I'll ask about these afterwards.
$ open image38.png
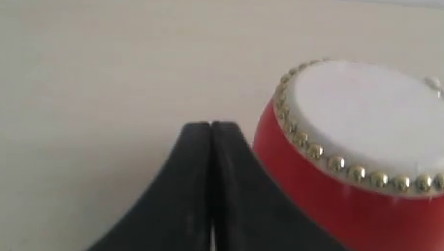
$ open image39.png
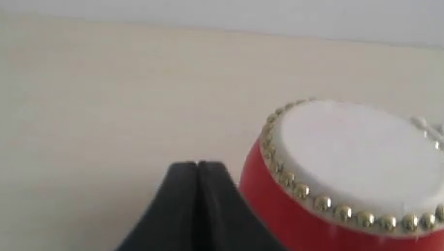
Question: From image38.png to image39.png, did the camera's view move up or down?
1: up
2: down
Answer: 1: up

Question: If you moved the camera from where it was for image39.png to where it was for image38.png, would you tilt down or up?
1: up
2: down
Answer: 2: down

